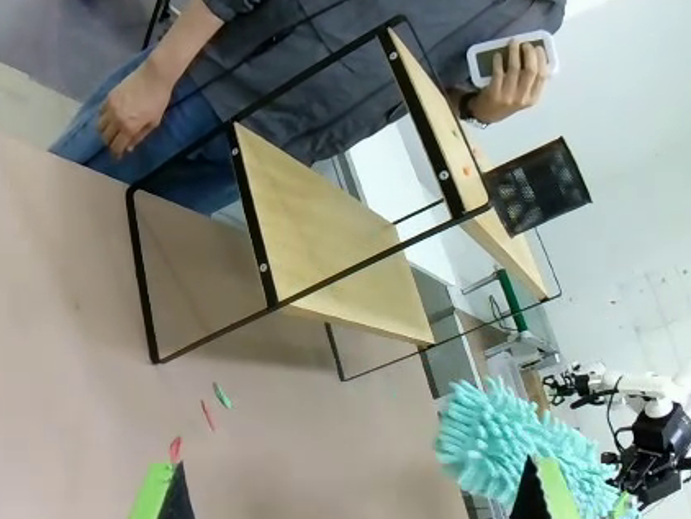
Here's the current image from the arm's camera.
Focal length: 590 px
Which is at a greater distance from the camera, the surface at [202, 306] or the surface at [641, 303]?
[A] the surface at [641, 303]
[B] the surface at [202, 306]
[A] the surface at [641, 303]
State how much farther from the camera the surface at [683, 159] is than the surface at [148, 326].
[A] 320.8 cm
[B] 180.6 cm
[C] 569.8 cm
[A] 320.8 cm
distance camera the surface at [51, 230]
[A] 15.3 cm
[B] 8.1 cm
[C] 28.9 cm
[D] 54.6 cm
[D] 54.6 cm
